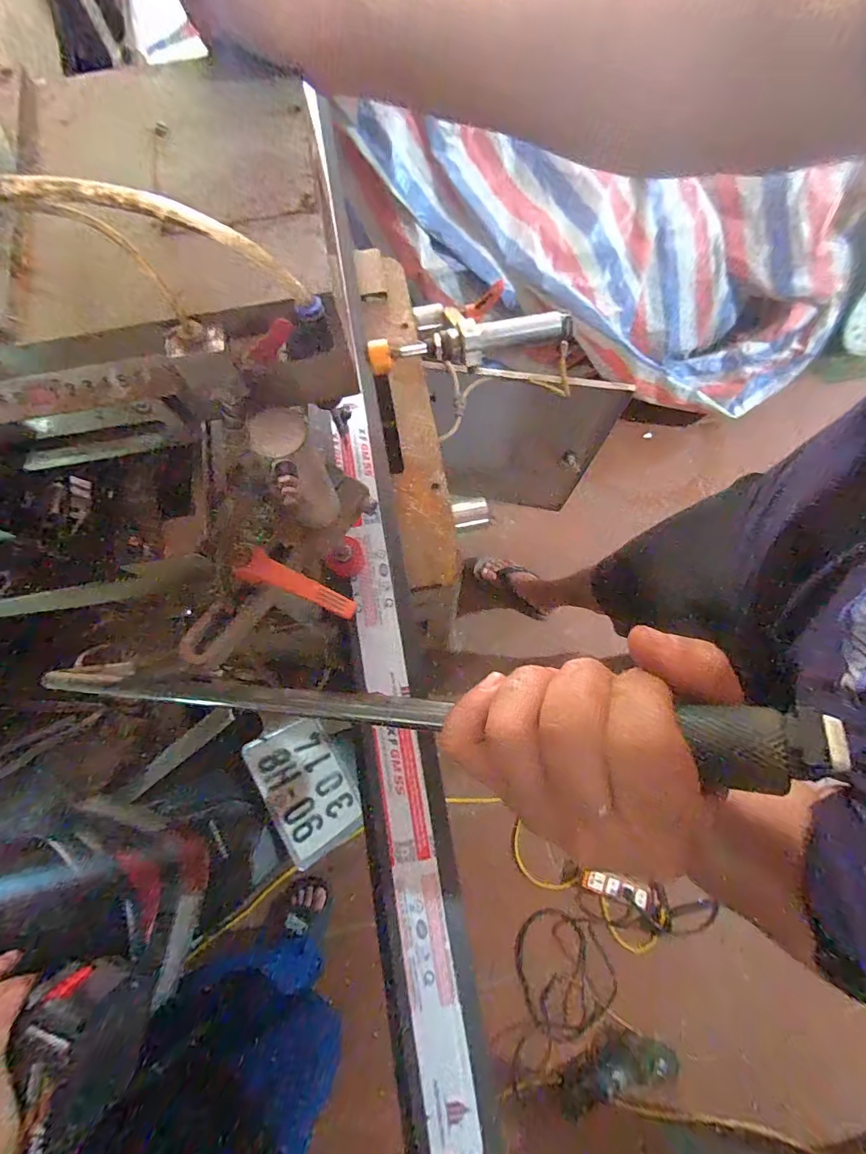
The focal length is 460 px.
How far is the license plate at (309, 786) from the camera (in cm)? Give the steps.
Edge pixels: (281, 722), (338, 846)
True span: about 21.6 cm
Span in the image = sqrt((338 - 281)^2 + (846 - 722)^2) = 136 px
Distance = focal length * true span / span in the image = 460 * 21.6 / 136 = 73.1 cm
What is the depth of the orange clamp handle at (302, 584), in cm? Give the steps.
Edge pixels: (238, 563), (356, 608)
True span: about 8.7 cm
Span in the image = sqrt((356 - 238)^2 + (608 - 563)^2) = 126 px
Distance = focal length * true span / span in the image = 460 * 8.7 / 126 = 31.8 cm
